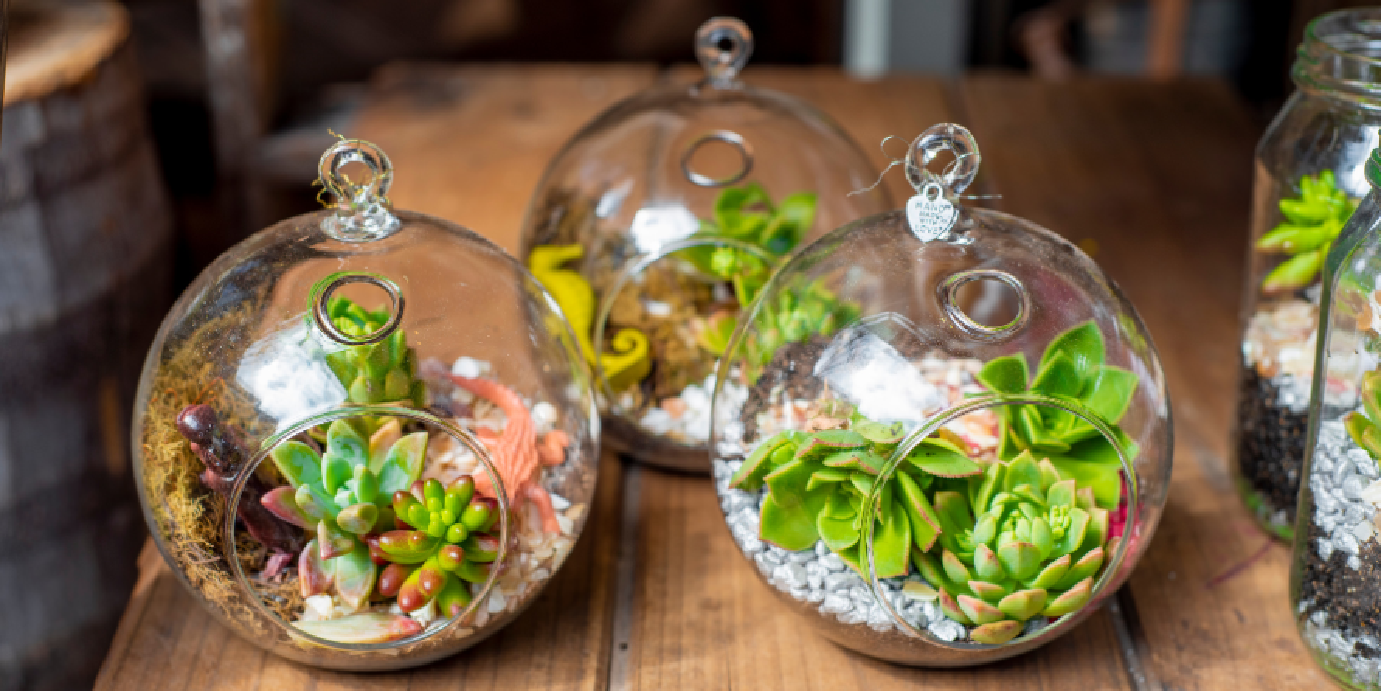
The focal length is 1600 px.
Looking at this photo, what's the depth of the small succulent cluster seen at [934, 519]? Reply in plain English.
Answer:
From the viewpoint of this photo, the small succulent cluster seen at [934, 519] is 34.2 cm away.
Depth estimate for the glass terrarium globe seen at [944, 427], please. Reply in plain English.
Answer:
From where the picture was taken, the glass terrarium globe seen at [944, 427] is about 36.3 cm away.
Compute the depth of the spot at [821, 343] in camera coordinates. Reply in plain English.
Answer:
Along the camera's viewing axis, the spot at [821, 343] is 36.2 cm out.
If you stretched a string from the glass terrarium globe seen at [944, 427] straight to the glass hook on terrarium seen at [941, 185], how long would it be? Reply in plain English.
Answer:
distance from the glass terrarium globe seen at [944, 427] to the glass hook on terrarium seen at [941, 185] is roughly 5.5 cm
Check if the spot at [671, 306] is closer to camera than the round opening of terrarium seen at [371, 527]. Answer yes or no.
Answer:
no
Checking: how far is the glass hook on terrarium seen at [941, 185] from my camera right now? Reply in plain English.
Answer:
Relative to the camera, the glass hook on terrarium seen at [941, 185] sits at a depth of 35.1 cm.
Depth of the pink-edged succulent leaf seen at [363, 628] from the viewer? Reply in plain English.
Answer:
From the viewpoint of this photo, the pink-edged succulent leaf seen at [363, 628] is 34.8 cm away.
